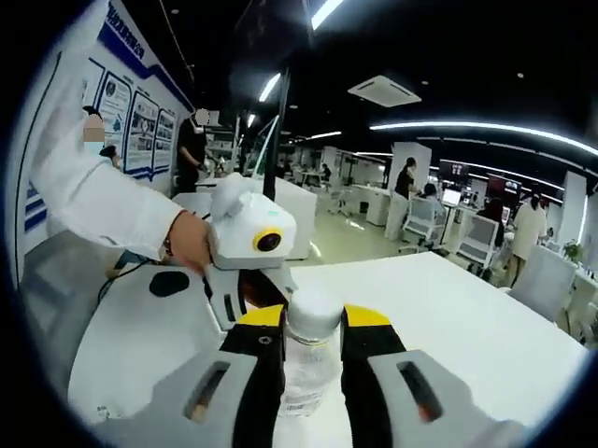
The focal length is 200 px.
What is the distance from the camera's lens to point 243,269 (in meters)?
0.178

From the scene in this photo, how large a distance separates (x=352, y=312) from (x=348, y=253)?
257.0cm

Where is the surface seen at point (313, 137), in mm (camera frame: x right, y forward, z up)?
(105, 5030, 2172)

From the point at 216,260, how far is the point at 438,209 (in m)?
3.118

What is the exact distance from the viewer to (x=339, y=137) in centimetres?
504.4

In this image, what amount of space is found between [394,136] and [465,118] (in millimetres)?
2552

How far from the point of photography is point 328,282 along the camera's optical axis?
500 mm

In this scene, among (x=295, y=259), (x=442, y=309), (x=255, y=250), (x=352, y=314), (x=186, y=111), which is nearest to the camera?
(x=352, y=314)

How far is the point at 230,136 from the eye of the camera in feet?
13.653

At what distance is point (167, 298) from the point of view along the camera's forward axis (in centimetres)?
30.7

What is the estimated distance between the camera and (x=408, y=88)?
7.379 ft

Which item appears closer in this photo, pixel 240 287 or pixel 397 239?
pixel 240 287

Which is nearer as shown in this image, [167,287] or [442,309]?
[167,287]

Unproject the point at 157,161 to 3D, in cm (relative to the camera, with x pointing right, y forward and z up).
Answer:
(-267.8, 260.3, 100.4)

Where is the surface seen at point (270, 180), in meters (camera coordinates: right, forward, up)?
(-0.114, 0.564, 0.110)

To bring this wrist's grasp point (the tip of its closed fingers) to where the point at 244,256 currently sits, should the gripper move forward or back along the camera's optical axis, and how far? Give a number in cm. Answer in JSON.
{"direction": "forward", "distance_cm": 3.2}

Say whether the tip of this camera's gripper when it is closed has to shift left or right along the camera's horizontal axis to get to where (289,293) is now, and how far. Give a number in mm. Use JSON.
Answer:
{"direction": "left", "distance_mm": 32}

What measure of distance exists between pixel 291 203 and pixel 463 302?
168.3cm

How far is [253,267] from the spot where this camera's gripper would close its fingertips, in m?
0.080

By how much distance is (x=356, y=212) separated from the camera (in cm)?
488.3

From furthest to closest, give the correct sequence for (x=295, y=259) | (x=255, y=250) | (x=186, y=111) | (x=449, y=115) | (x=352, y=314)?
(x=186, y=111) > (x=449, y=115) > (x=295, y=259) > (x=255, y=250) > (x=352, y=314)

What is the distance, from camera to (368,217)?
434.9cm

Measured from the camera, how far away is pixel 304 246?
83.50 inches

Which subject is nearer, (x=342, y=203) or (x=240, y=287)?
(x=240, y=287)

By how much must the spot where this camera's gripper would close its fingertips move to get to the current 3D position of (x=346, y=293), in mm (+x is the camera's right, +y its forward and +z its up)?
(79, 328, -131)

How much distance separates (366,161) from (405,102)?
2.535 m

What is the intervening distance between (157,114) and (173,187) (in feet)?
5.544
